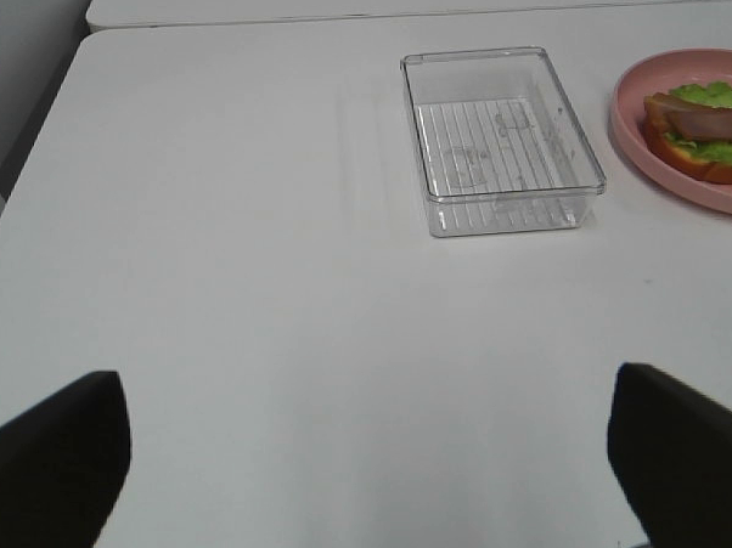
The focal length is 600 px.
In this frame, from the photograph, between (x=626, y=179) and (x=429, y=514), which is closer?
(x=429, y=514)

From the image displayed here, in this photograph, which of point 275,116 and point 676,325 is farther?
point 275,116

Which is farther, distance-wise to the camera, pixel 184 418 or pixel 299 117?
pixel 299 117

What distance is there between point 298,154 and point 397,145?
0.294 feet

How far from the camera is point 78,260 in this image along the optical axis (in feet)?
1.51

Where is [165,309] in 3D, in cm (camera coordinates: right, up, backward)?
(-14.2, -2.5, -43.1)

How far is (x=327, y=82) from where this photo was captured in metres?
0.60

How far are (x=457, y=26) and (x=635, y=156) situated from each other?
271mm

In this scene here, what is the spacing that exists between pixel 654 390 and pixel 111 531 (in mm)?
322

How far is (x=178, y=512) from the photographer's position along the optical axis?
1.127 feet

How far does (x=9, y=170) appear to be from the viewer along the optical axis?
0.59 meters

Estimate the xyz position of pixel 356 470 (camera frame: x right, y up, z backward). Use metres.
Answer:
(-0.005, -0.114, -0.355)

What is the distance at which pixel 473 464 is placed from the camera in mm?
356

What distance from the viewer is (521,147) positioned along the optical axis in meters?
0.54

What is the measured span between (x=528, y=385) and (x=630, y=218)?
18.3cm

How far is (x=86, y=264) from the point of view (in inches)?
18.01

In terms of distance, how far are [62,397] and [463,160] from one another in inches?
18.13

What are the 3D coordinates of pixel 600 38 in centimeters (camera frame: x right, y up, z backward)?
(25.4, 25.6, -64.6)

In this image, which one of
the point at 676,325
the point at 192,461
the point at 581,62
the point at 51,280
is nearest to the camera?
the point at 192,461

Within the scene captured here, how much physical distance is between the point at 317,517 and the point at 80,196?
0.33 m

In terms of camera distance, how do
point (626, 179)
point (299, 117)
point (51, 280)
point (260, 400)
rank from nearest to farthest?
point (260, 400), point (51, 280), point (626, 179), point (299, 117)

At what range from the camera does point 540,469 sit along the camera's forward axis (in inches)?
13.93

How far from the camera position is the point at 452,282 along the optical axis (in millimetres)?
442
